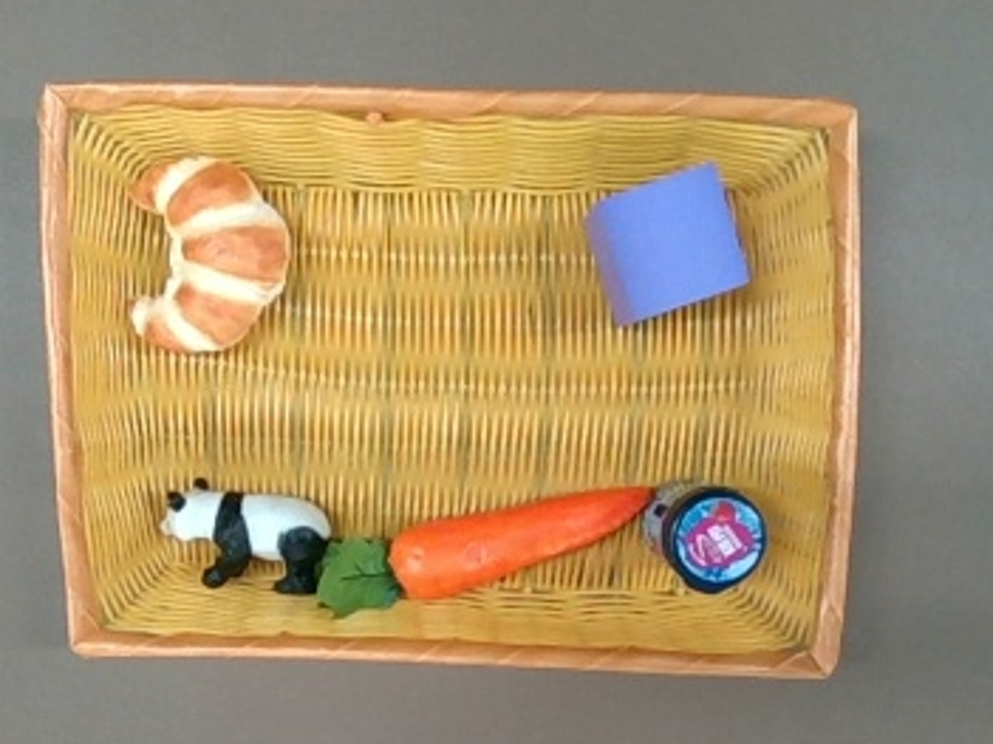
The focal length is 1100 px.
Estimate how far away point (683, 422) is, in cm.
59.9
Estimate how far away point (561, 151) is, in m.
0.553
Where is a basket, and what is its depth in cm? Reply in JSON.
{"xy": [439, 366], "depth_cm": 60.0}
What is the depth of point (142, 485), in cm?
59.8
